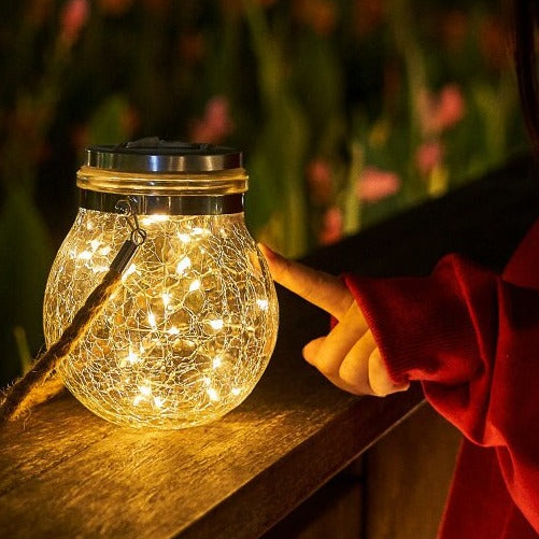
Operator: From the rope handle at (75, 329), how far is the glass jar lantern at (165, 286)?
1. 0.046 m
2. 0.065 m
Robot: 1.
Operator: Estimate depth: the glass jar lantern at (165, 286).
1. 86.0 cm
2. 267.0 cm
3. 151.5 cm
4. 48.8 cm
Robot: 1.
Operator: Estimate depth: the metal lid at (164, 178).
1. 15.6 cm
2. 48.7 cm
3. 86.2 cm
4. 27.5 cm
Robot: 3.
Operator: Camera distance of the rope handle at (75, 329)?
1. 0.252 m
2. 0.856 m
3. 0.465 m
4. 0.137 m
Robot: 2.
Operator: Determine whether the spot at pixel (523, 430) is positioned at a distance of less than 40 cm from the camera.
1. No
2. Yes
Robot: 1.
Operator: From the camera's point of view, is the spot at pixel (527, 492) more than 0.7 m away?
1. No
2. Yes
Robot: 2.
